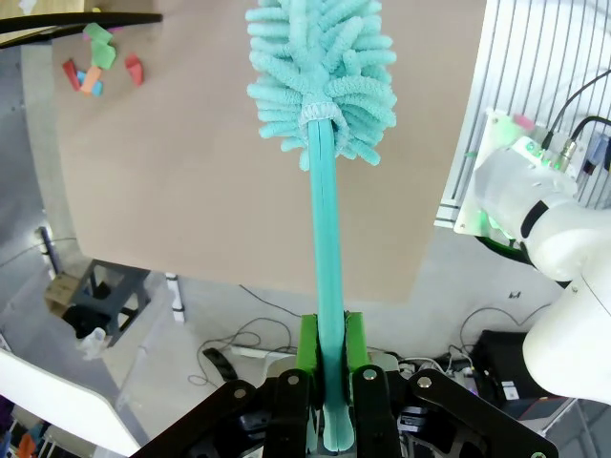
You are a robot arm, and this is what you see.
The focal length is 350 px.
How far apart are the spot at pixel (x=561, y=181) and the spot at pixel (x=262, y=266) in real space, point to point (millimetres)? 503 mm.
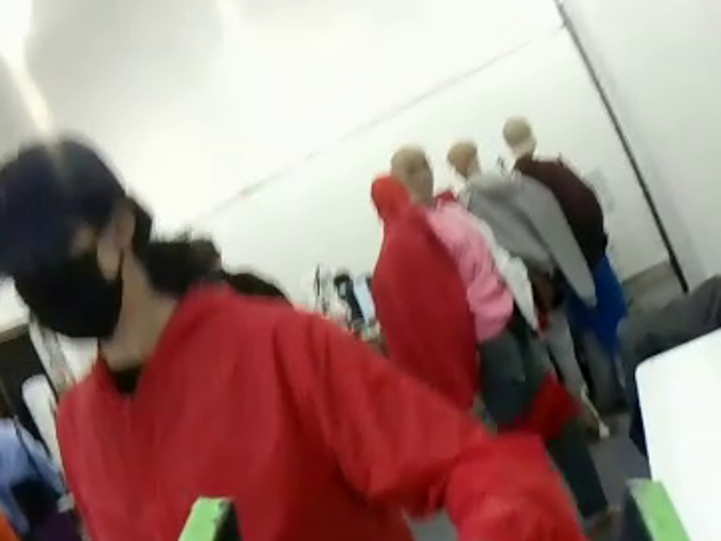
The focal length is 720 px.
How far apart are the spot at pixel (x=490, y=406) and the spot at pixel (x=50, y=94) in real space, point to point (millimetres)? 5535 mm.
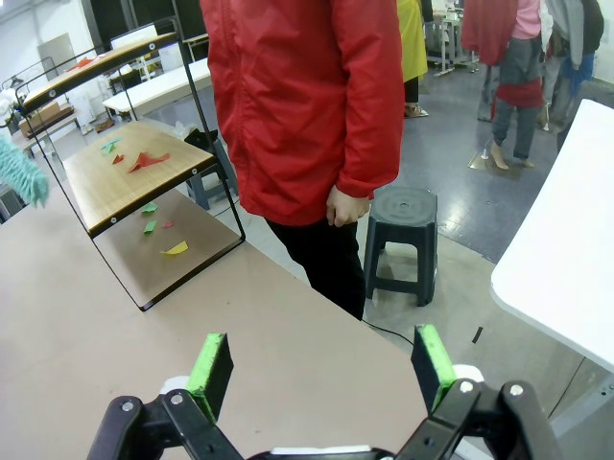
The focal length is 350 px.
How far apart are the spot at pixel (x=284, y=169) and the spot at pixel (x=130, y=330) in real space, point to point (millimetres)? 378 mm.
